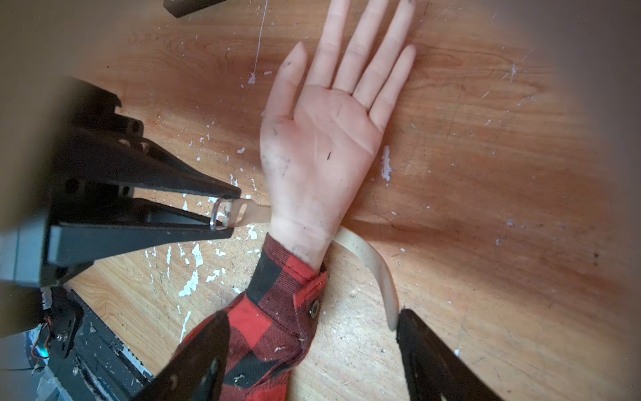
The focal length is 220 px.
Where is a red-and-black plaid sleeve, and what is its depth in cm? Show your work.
Pixel: (272, 313)
Opposite edges: (226, 308), (308, 348)
Span in the image = sqrt((308 - 226)**2 + (348 - 308)**2) = 91 px
Physical span ~ 6.5 cm
Distance from the camera = focal length * physical span / span in the image = 220 * 6.5 / 91 = 15.7 cm
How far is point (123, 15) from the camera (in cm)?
37.4
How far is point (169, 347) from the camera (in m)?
0.262
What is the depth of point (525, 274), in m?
0.148
